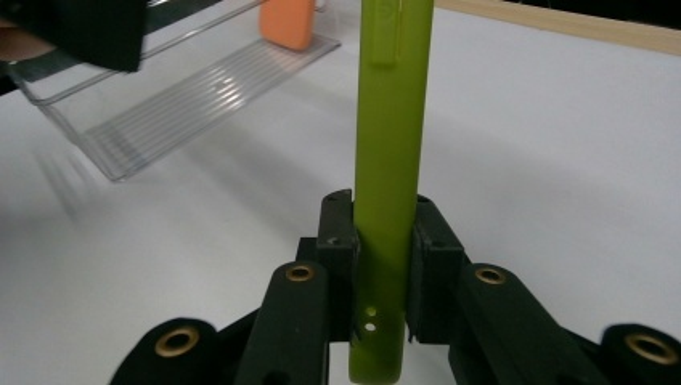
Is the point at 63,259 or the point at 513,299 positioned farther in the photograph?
the point at 63,259

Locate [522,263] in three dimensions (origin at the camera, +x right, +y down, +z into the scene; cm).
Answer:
(9.4, 3.7, 17.9)

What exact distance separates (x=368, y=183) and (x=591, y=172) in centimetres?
19.7

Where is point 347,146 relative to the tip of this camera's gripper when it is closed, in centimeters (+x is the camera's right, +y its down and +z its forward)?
(-0.3, -4.0, 14.4)

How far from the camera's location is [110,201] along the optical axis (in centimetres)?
25.2

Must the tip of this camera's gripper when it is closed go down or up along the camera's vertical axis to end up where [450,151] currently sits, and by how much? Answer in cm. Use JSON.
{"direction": "up", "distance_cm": 3.5}

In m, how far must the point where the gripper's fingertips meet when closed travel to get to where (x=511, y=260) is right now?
0.110

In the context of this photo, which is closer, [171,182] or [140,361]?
[140,361]

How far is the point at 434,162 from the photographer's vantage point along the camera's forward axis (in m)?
0.234

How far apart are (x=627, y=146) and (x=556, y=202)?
7.1 centimetres

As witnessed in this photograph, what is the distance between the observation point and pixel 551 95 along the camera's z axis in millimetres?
263

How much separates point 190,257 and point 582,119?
0.277m

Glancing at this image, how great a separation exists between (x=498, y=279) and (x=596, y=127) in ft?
0.750

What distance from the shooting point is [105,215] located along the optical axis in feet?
0.797

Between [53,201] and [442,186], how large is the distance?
0.282 metres

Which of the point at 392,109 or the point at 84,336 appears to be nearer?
the point at 392,109

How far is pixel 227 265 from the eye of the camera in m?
0.203

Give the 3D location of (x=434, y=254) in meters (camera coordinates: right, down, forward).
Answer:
(0.020, 0.013, 0.073)

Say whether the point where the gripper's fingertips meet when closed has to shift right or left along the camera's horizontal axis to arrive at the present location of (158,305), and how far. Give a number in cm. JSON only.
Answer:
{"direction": "left", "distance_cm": 11.0}

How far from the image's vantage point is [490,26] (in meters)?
0.346

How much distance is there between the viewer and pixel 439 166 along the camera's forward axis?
232 millimetres

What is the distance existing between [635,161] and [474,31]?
0.199 m

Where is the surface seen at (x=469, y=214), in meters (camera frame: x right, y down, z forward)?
(0.076, 0.013, 0.204)

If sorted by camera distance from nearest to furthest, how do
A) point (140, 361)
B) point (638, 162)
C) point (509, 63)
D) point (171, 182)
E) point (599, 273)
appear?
point (140, 361) → point (599, 273) → point (638, 162) → point (171, 182) → point (509, 63)

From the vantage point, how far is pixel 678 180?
0.199 metres

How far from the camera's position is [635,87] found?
0.256 metres

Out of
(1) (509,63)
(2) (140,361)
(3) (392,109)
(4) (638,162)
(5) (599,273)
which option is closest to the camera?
(2) (140,361)
